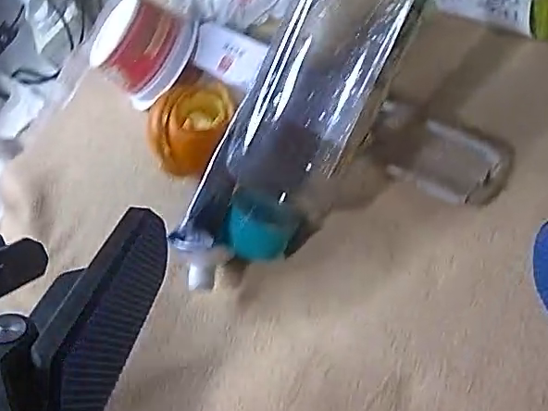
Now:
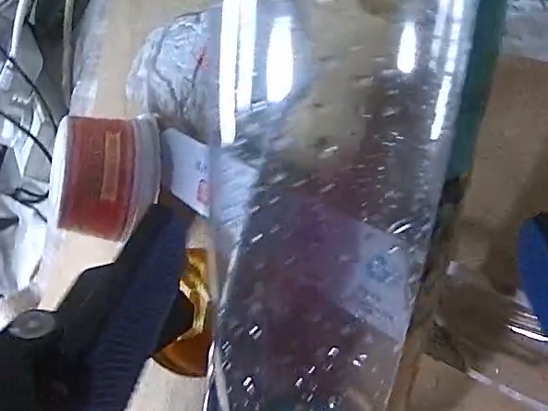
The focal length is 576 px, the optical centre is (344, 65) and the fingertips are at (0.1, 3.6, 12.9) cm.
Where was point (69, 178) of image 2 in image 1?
[127, 33]
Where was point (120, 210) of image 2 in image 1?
[156, 63]
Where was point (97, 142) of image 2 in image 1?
[154, 17]
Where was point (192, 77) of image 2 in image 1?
out of view
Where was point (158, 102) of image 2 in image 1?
[199, 9]
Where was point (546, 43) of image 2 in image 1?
[474, 2]
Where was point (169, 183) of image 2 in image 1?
[196, 57]
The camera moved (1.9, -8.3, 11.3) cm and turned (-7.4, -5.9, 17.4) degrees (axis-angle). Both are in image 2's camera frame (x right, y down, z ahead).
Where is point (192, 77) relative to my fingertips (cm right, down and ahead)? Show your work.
In image 1: out of view, so can't triangulate
Depth by eye ~ 27.6 cm
Right of the camera ~ -7.5 cm
Down from the camera ~ 0.6 cm
From the fingertips = (right, down, depth) - fingertips = (-7.5, 0.6, 27.6) - (0.1, 3.6, 12.9) = (-7.6, -3.0, 14.7) cm
Between the fingers? no
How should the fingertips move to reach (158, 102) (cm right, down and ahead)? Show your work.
In image 1: (199, 9)
Lens distortion: small
Without the rotation = (199, 9) rotated by (7.4, 5.9, -17.4) degrees = (237, -27)
Disparity in y = -27 - 102 = -129 px
Pixels from centre = -27 - 65 = -92 px
Depth = (focal length * move down - pixels from centre * move ahead) / disparity = (576 * (-8.3) - (-92) * 11.3) / (-129) = (-4780.8 - (-1039.6)) / (-129) = -3741.2 / (-129) = 29.0 cm
Right of the camera ~ -9.7 cm
Down from the camera ~ 1.9 cm
From the fingertips = (right, down, depth) - fingertips = (-9.7, 1.9, 29.0) - (0.1, 3.6, 12.9) = (-9.8, -1.7, 16.1) cm
Between the fingers? no
